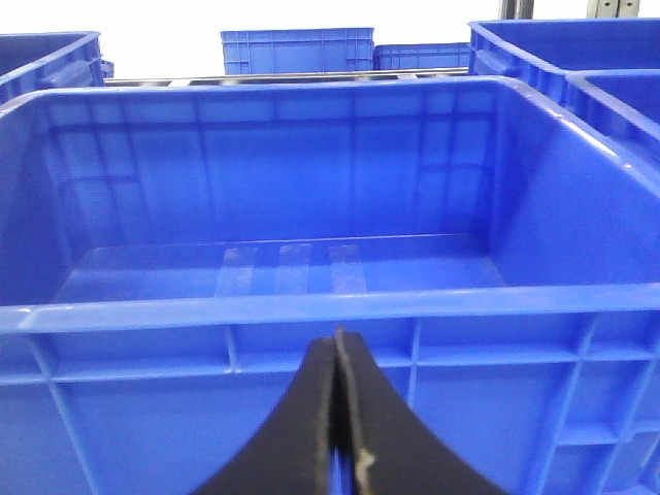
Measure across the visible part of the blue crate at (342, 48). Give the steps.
Real span ≈ 32.2 cm
Edge pixels: (224, 52), (373, 49)
Span in the image = sqrt((373 - 224)^2 + (52 - 49)^2) = 149 px
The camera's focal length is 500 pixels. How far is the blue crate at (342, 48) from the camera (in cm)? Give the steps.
Depth = focal length * real span / span in the image = 500 * 32.2 / 149 = 108.1 cm
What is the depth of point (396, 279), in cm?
43.9
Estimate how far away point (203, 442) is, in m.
0.210
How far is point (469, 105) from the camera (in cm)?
43.4
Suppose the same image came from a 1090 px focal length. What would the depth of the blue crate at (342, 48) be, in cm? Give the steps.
Depth = focal length * real span / span in the image = 1090 * 32.2 / 149 = 235.6 cm
